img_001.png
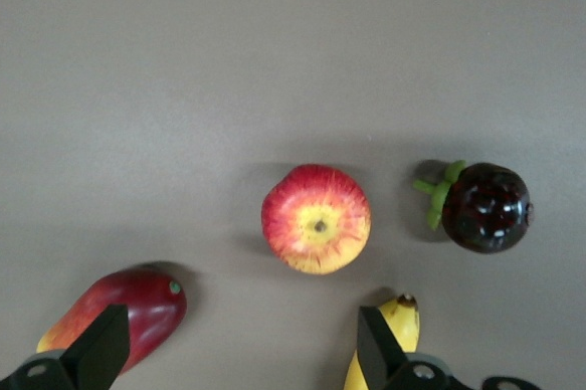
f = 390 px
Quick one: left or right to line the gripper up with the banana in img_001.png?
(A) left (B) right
(B) right
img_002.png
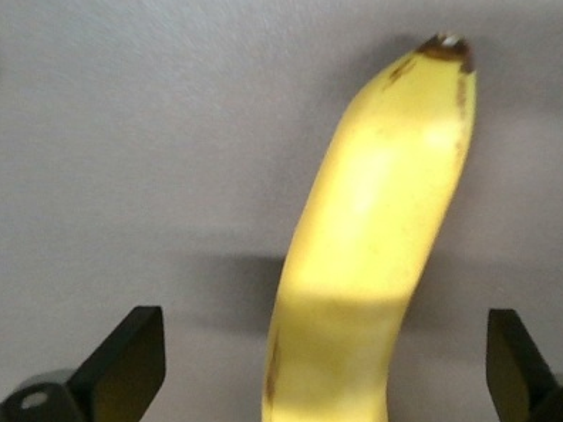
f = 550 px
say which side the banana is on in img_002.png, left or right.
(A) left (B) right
(B) right
